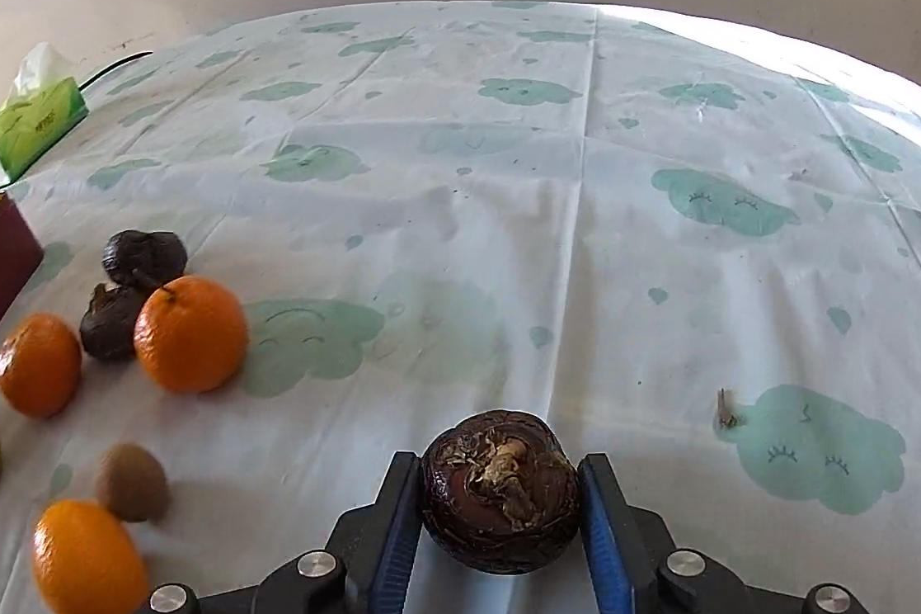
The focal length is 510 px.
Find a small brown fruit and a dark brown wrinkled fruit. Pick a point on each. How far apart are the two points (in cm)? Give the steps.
Small brown fruit: at (129, 479), depth ≈ 11.0 cm
Dark brown wrinkled fruit: at (500, 498), depth ≈ 10.1 cm
Offset in the image plane ≈ 10.4 cm
Depth offset = 11.0 - 10.1 = 0.9 cm
Straight-line distance = sqrt(offset in the image plane^2 + depth offset^2) = sqrt(10.4^2 + 0.9^2) = 10.4 cm
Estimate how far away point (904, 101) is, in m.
0.346
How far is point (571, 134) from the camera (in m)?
0.251
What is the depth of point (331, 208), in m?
0.215
